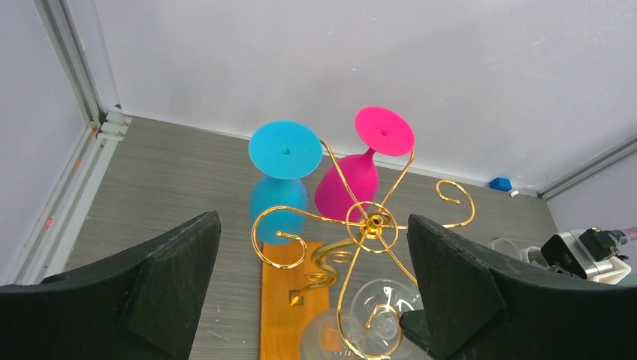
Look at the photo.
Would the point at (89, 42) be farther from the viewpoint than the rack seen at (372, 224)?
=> yes
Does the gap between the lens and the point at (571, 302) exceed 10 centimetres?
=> no
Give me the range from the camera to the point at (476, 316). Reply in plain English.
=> The camera is separated from the point at (476, 316) by 8.6 centimetres.
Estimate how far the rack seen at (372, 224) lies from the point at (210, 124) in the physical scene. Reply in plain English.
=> From the point at (210, 124) to the rack seen at (372, 224) it is 53.0 centimetres.
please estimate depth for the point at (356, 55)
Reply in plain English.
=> Relative to the camera, the point at (356, 55) sits at a depth of 58.3 centimetres.
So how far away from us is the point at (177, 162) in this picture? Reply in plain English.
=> The point at (177, 162) has a depth from the camera of 65.5 centimetres.
